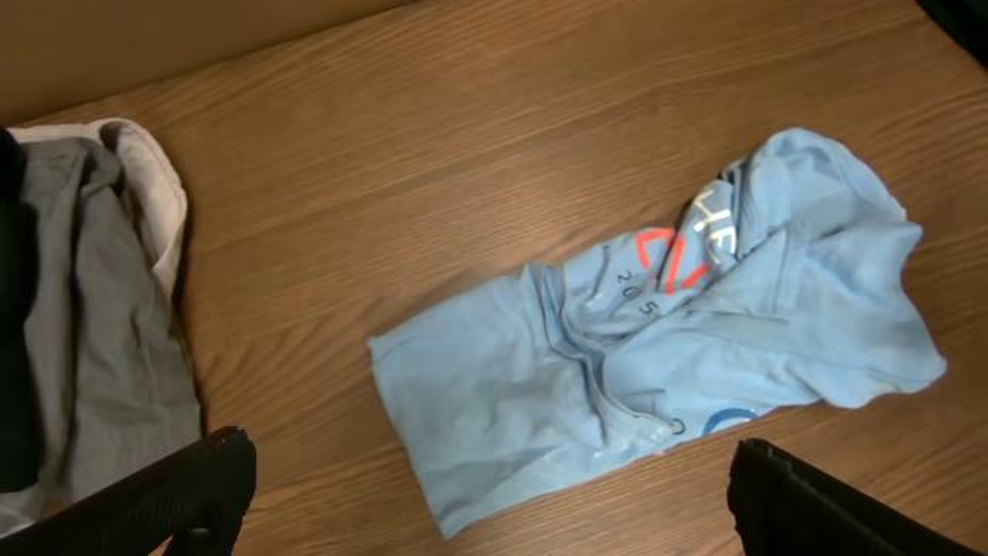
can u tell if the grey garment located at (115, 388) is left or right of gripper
The grey garment located at (115, 388)? left.

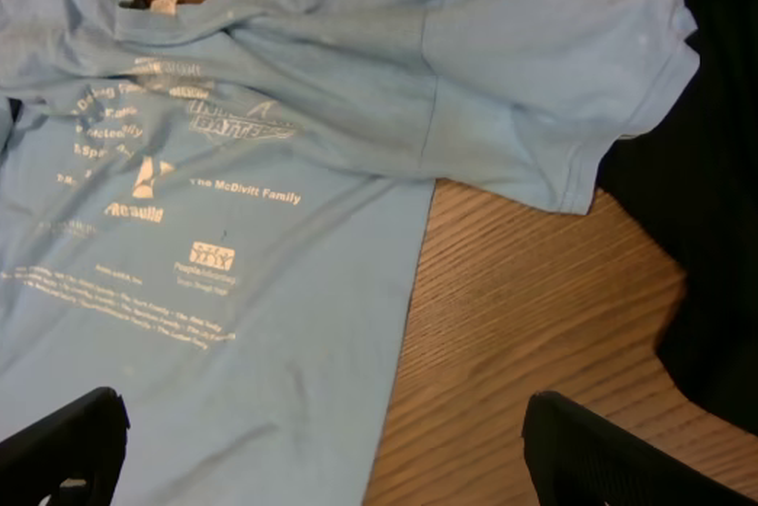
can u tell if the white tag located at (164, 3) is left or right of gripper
The white tag located at (164, 3)? left.

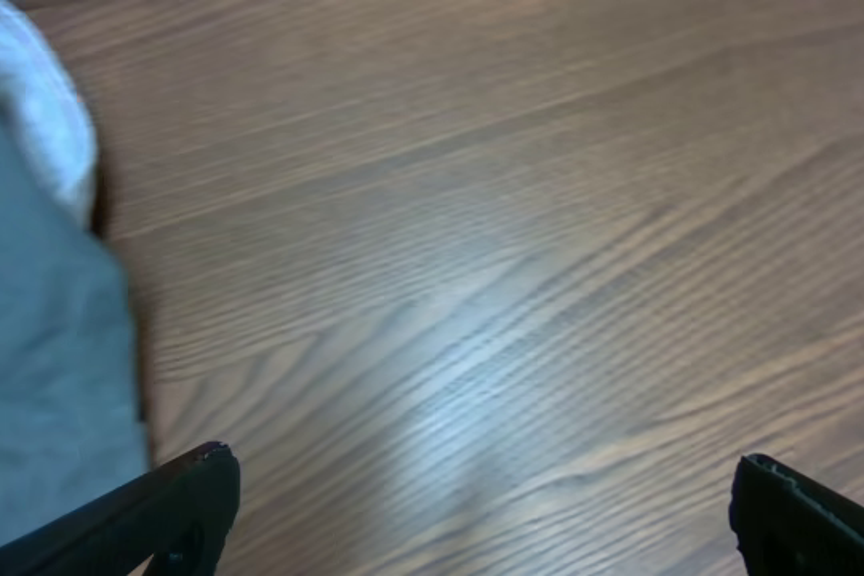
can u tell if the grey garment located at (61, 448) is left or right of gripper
The grey garment located at (61, 448)? left.

